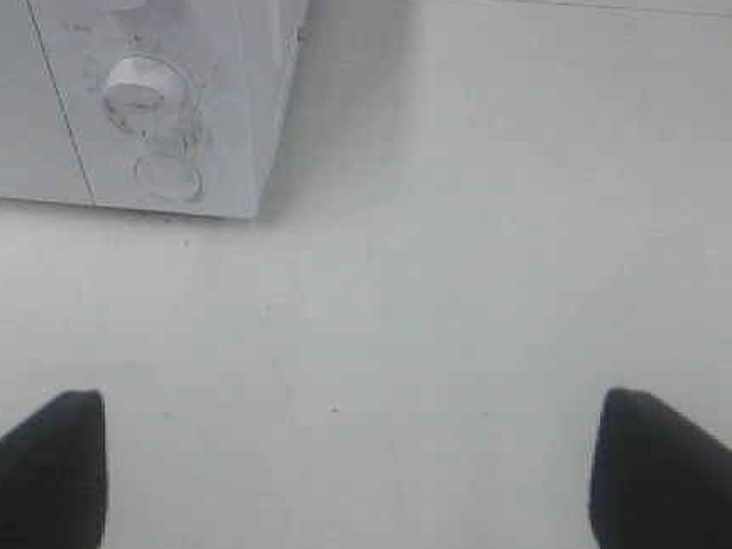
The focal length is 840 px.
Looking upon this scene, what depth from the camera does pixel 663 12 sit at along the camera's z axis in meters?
0.625

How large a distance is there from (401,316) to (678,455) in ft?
1.175

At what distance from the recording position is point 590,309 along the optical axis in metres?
0.466

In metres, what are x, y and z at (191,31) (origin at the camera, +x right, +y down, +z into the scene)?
(-0.077, -0.108, 0.367)

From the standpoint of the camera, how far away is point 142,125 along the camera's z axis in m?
0.393

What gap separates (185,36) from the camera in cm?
36.9

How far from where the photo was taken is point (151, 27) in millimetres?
367

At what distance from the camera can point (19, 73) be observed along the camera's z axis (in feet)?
1.303

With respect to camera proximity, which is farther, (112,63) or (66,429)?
(112,63)

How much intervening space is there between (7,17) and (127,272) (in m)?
0.151

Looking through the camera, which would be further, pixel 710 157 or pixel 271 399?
pixel 710 157

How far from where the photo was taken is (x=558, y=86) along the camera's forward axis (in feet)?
1.878

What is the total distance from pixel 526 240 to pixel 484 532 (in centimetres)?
17.4

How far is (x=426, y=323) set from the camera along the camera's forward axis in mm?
455

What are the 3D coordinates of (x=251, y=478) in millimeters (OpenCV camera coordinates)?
(-54, 95, 401)

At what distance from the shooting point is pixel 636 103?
566 millimetres

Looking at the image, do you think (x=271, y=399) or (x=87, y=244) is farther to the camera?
(x=87, y=244)

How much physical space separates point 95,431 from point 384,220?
15.26 inches

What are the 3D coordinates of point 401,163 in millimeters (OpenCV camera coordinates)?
(22, -70, 524)

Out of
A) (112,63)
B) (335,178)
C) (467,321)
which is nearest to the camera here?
(112,63)

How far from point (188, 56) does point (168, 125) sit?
0.112 feet

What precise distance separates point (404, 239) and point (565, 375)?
0.388 ft

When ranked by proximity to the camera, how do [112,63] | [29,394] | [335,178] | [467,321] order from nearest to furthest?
[112,63] < [29,394] < [467,321] < [335,178]
